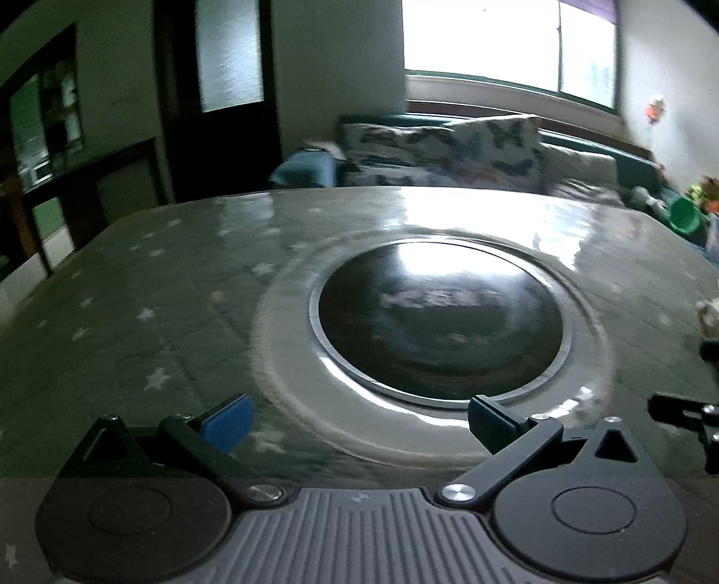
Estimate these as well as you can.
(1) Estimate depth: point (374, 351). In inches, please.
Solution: 9.4 in
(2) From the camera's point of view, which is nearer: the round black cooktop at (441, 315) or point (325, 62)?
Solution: the round black cooktop at (441, 315)
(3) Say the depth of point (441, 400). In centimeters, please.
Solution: 20.1 cm
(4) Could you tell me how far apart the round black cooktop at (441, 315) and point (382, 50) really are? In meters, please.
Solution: 1.916 m
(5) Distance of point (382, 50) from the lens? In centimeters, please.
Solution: 145.7 cm
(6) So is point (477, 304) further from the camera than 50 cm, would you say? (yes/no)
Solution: no
